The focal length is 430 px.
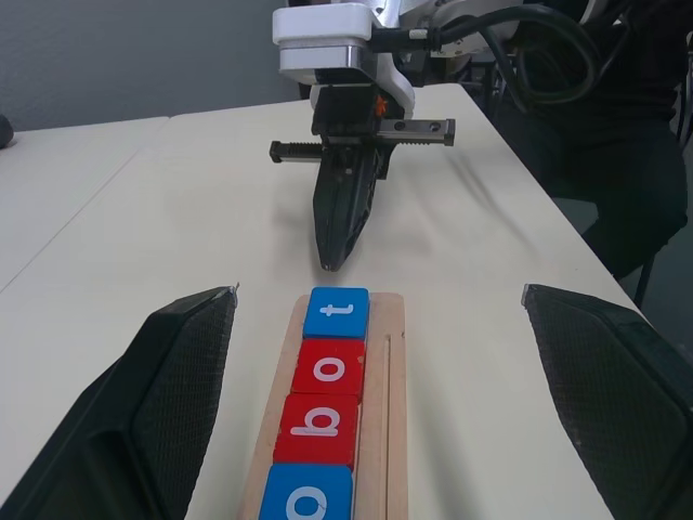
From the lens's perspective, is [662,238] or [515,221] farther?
[662,238]

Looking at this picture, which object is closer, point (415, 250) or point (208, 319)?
point (208, 319)

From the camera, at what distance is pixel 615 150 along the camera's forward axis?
0.92 m

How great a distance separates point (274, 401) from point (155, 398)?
122 mm

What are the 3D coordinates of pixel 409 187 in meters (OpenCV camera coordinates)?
(0.054, -0.063, 0.361)

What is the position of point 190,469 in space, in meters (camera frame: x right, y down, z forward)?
(-0.027, 0.036, 0.073)

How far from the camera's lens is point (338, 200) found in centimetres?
25.3

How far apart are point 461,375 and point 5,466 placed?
0.21 metres

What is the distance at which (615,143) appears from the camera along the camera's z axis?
3.017 feet

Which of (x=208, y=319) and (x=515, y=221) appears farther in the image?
(x=515, y=221)

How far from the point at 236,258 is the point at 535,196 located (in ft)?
0.76

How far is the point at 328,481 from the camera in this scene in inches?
5.53

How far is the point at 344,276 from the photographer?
27.2 centimetres

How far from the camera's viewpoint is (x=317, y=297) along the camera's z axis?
0.718ft

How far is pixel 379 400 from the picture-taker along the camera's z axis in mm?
173

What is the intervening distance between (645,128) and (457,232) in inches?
33.83

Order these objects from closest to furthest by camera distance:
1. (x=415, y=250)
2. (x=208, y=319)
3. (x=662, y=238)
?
(x=208, y=319), (x=415, y=250), (x=662, y=238)

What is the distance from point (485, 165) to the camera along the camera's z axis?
0.38 m

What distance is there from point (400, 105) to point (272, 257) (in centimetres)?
13.1

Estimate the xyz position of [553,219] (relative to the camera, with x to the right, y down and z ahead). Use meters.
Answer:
(0.149, -0.031, 0.305)

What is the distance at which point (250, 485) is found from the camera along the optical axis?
0.15m

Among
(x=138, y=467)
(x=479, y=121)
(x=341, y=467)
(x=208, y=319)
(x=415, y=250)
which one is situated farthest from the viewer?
(x=479, y=121)

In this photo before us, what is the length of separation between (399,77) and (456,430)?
0.650ft
